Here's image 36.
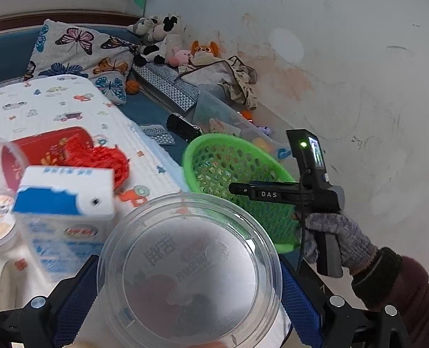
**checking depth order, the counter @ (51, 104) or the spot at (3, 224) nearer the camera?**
the spot at (3, 224)

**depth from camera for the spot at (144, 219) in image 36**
0.104m

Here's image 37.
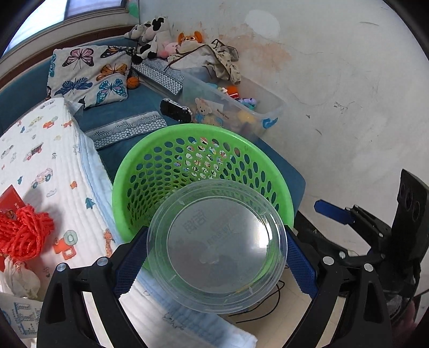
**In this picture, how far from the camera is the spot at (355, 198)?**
0.647m

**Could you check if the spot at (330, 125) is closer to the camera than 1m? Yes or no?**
yes

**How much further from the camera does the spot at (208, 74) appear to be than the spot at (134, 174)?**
0.476m

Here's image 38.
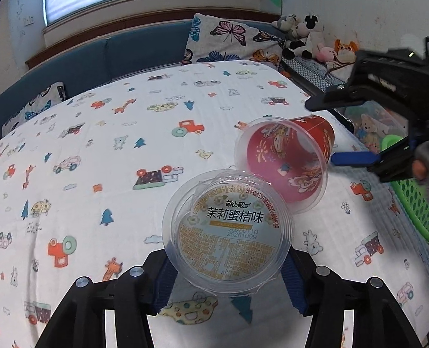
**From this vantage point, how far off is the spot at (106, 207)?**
0.184m

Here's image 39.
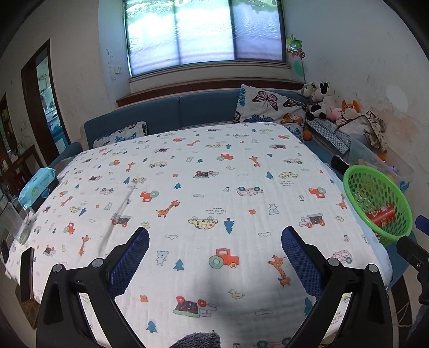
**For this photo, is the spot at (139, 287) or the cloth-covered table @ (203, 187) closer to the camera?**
the spot at (139, 287)

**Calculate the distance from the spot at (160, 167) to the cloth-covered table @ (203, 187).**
0.159m

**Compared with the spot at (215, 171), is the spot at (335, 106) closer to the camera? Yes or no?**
no

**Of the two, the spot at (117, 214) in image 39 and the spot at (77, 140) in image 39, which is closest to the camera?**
the spot at (117, 214) in image 39

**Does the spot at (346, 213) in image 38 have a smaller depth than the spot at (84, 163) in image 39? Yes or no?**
yes

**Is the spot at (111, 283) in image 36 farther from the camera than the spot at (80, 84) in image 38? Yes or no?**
no

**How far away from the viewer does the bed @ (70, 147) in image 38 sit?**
0.244m

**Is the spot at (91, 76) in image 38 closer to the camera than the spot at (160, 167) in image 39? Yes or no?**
no

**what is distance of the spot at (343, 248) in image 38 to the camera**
0.157m

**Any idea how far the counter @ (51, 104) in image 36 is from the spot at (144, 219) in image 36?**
0.394m

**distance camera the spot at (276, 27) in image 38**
1.003m

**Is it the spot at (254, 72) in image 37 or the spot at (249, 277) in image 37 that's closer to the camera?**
the spot at (249, 277) in image 37

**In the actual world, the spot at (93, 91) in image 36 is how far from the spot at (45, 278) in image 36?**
0.414m

